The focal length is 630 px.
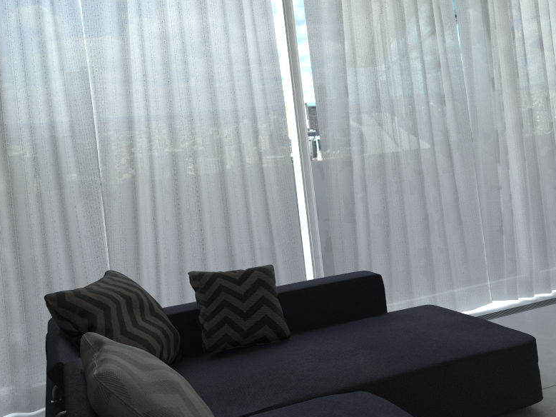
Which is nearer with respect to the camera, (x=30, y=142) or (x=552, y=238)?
(x=30, y=142)

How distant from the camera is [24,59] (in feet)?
10.8

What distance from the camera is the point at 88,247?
3451 mm

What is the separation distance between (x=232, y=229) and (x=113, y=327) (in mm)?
1323

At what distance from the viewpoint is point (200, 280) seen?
2.96 m

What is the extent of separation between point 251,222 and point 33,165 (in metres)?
1.23

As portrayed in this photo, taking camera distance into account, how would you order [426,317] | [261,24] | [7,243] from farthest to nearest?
[261,24]
[7,243]
[426,317]

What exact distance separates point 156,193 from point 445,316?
1.67m

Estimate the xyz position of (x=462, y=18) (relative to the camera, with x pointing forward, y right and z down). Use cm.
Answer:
(414, 125, -128)

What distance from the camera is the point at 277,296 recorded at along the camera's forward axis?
9.97ft

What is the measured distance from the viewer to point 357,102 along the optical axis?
3.88m

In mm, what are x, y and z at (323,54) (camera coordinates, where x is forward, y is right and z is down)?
(3810, 281, -946)

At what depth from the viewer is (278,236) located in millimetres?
3818

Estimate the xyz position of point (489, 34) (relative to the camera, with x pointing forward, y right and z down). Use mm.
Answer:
(4146, 1437, -1178)

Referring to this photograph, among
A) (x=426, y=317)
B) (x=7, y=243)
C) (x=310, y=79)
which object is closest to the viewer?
(x=426, y=317)

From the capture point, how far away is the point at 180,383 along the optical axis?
1714 millimetres

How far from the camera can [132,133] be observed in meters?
3.44

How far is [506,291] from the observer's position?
4.32m

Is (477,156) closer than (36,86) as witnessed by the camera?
No

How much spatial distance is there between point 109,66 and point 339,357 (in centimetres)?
202

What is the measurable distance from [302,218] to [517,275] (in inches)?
63.6

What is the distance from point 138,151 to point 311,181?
1078 mm

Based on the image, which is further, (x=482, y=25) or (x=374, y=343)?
(x=482, y=25)
